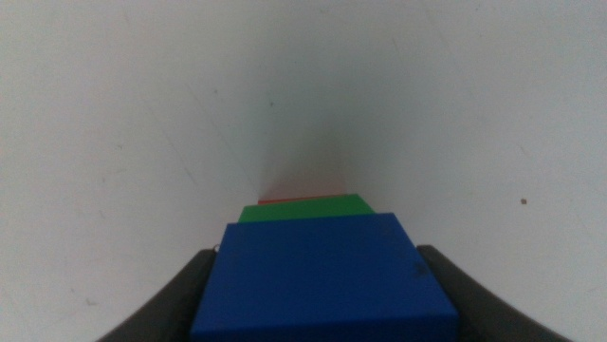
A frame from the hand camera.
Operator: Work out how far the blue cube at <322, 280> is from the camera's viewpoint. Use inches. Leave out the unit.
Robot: 4.0
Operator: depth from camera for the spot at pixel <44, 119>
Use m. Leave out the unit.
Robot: 0.229
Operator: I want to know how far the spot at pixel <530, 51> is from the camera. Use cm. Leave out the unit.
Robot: 22.9
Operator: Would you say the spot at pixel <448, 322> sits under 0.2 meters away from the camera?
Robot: yes
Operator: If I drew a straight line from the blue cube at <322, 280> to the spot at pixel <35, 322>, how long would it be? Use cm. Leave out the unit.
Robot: 22.0
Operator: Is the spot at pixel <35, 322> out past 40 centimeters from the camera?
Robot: no
